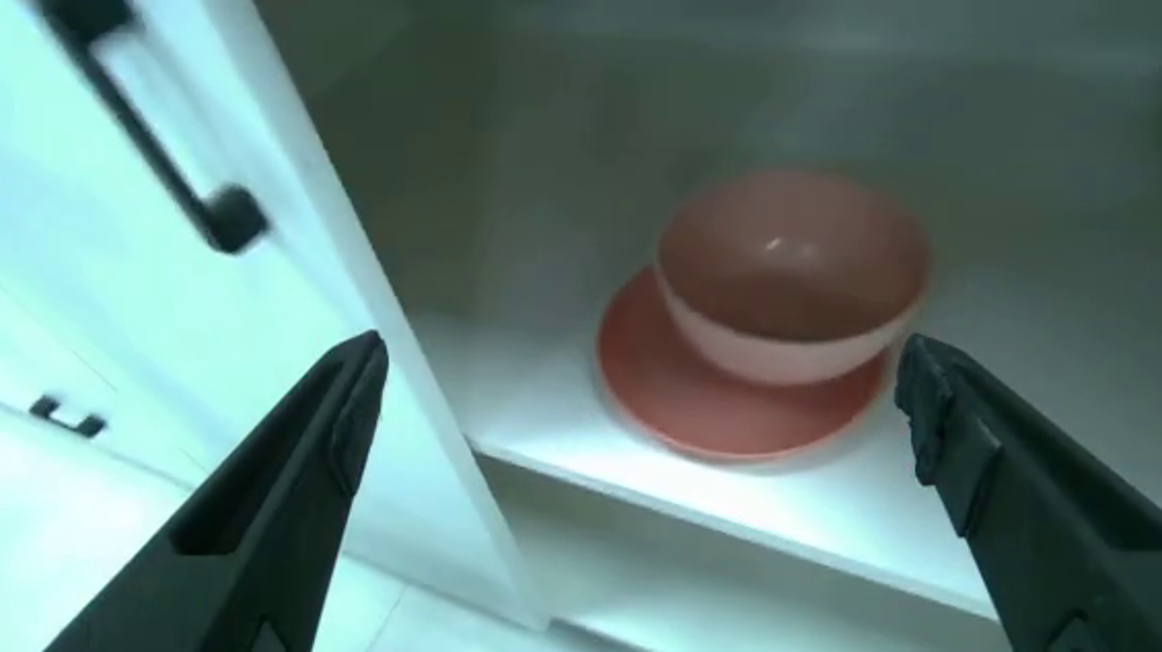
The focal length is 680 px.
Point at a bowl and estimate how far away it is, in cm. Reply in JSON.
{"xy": [792, 266], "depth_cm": 38.7}
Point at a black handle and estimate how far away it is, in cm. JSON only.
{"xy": [229, 219], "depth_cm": 23.2}
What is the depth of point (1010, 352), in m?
0.35
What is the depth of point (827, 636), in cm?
54.2
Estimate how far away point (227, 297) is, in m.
0.30
